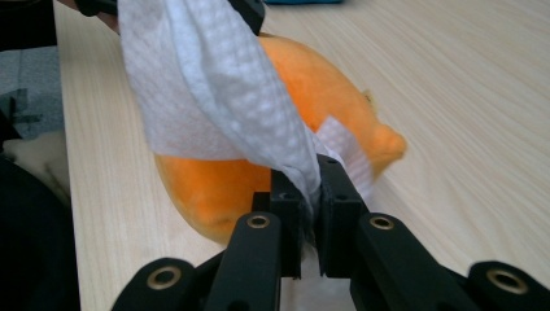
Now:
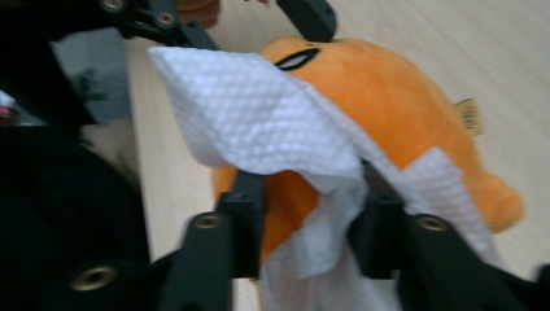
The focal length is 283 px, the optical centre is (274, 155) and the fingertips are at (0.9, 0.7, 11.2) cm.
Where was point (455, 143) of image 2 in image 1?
[342, 110]
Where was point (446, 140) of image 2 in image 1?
[337, 110]
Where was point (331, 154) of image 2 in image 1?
[223, 115]
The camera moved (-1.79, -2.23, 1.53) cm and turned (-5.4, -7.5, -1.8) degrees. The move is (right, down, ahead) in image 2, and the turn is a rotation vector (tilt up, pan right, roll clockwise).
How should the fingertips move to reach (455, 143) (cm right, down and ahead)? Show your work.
Match in image 1: (342, 110)
Lens distortion: small
Corrected for the turn = (342, 110) rotated by (5.4, 7.5, 1.8) degrees = (386, 83)
Disparity in x = 386 - 455 = -69 px
Pixels from centre = 386 - 274 = 112 px
Depth = (focal length × move right - pixels from centre × move ahead) / disparity = (283 × (-1.79) - 112 × 1.53) / (-69) = (-506.57 - 171.36) / (-69) = -677.93 / (-69) = 9.8 cm
Right of the camera = (x - centre x) × depth / focal length = (455 - 274) × 9.8 / 283 = 6.3 cm
Down from the camera = (y - centre y) × depth / focal length = (143 - 155) × 9.8 / 283 = -0.4 cm
From the fingertips = (right, down, depth) - fingertips = (6.3, -0.4, 9.8) - (0.9, 0.7, 11.2) = (5.4, -1.1, -1.4) cm
Would the fingertips close on that exact spot? no
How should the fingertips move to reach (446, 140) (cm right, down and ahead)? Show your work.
Match in image 1: (337, 110)
Lens distortion: small
Corrected for the turn = (337, 110) rotated by (5.4, 7.5, 1.8) degrees = (381, 82)
Disparity in x = 381 - 446 = -65 px
Pixels from centre = 381 - 274 = 107 px
Depth = (focal length × move right - pixels from centre × move ahead) / disparity = (283 × (-1.79) - 107 × 1.53) / (-65) = (-506.57 - 163.71) / (-65) = -670.28 / (-65) = 10.3 cm
Right of the camera = (x - centre x) × depth / focal length = (446 - 274) × 10.3 / 283 = 6.3 cm
Down from the camera = (y - centre y) × depth / focal length = (140 - 155) × 10.3 / 283 = -0.5 cm
From the fingertips = (right, down, depth) - fingertips = (6.3, -0.5, 10.3) - (0.9, 0.7, 11.2) = (5.4, -1.2, -0.9) cm
Would the fingertips close on that exact spot? no
